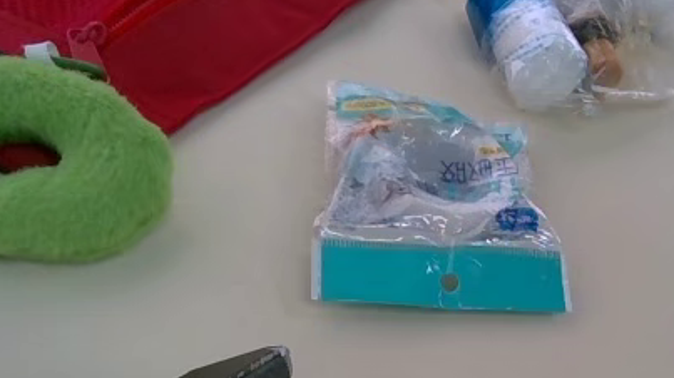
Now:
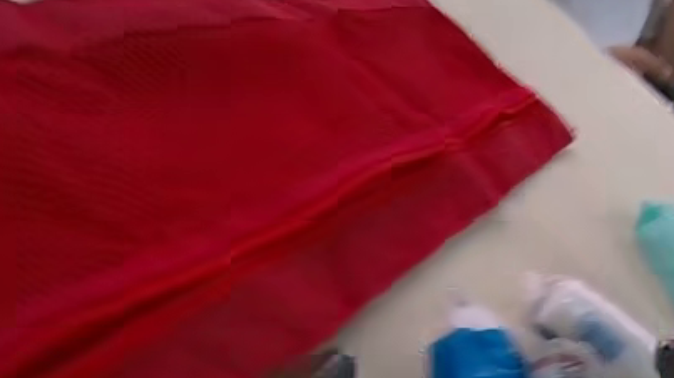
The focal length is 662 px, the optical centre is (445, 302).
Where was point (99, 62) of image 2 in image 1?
out of view
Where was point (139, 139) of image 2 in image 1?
out of view
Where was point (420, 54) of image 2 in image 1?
out of view
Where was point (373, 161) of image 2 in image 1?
out of view
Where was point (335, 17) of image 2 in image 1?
out of view
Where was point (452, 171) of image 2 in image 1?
out of view
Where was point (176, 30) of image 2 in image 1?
out of view
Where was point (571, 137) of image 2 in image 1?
out of view
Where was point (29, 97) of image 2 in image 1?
out of view
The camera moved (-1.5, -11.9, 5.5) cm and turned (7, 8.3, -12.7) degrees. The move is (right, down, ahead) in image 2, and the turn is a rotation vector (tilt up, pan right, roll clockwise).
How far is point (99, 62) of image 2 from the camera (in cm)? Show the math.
Same point in image 1: out of view, so can't triangulate
Depth ≈ 26.4 cm
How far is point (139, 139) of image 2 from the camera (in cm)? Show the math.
Same point in image 1: out of view, so can't triangulate
Depth ≈ 24.7 cm
